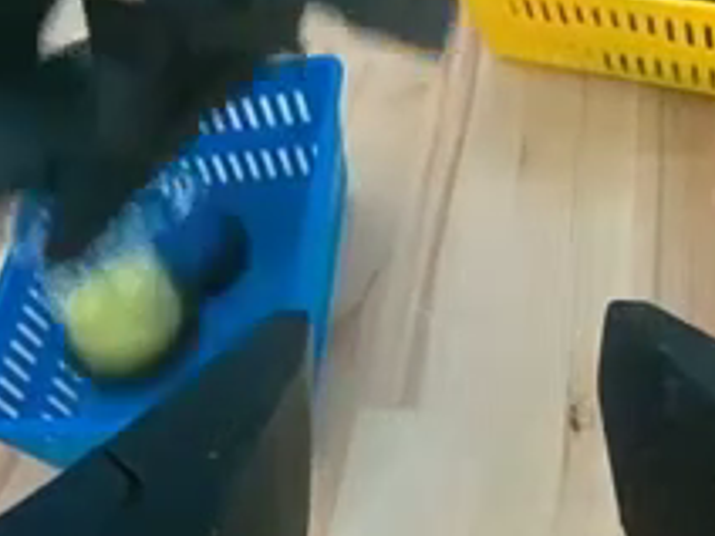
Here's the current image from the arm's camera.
Looking at pixel [112, 406] and pixel [382, 55], what sits nearer the lens is pixel [112, 406].
Of pixel [325, 82] and pixel [75, 520], the one nearer the lens is pixel [75, 520].
Between pixel [207, 207] and pixel [450, 15], the nearer to the camera turns out to be pixel [450, 15].
